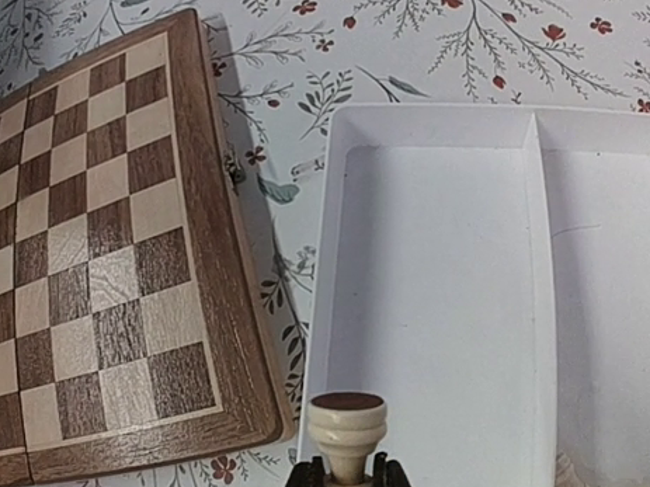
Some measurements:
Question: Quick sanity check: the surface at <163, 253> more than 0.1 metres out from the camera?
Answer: Yes

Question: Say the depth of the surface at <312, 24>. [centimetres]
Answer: 30.9 centimetres

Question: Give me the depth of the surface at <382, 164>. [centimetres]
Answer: 25.5 centimetres

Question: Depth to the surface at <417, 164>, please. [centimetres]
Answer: 25.2 centimetres

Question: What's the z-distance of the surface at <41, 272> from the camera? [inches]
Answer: 9.6 inches

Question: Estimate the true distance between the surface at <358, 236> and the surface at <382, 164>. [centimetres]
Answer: 4.3 centimetres

